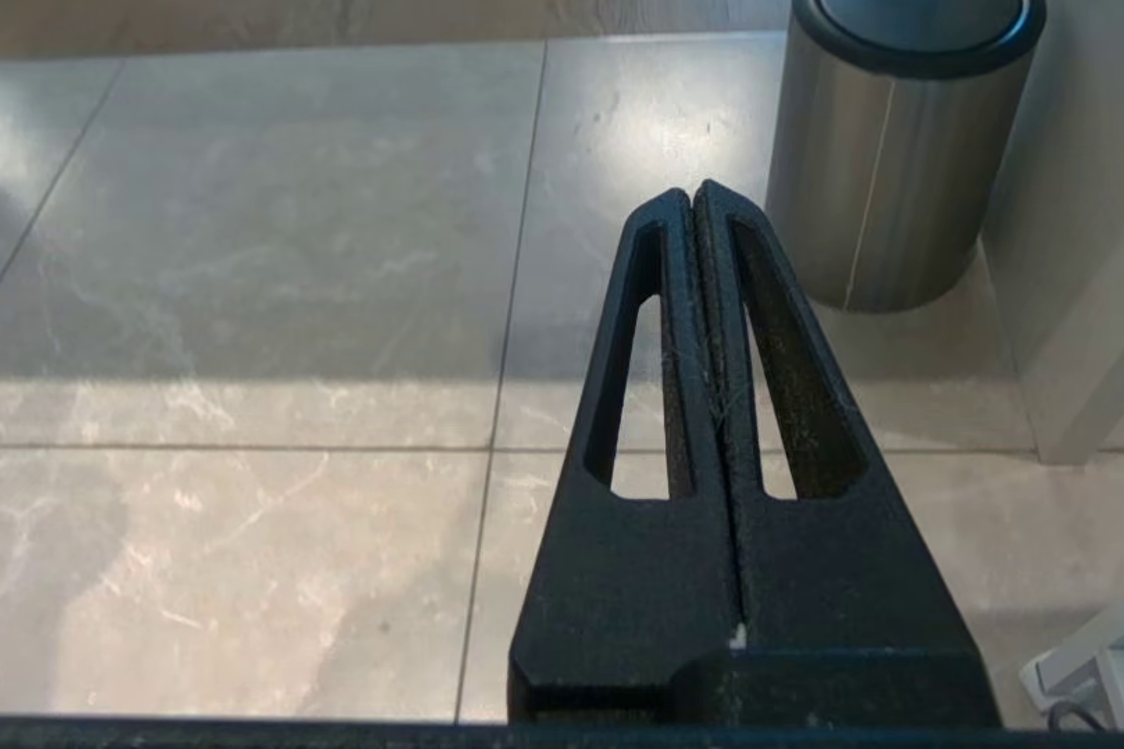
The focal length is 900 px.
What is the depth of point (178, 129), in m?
1.109
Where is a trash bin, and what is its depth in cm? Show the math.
Location: (917, 3)
Opposite edges: (783, 85), (1002, 154)
Size in the image = √((1002 − 783)² + (154 − 85)²) = 230 px
Real size ≈ 19.3 cm
Depth = focal length × real size ÷ size in the image = 900 × 19.3 ÷ 230 = 75.5 cm
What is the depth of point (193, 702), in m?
0.698
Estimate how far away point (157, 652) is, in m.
0.735
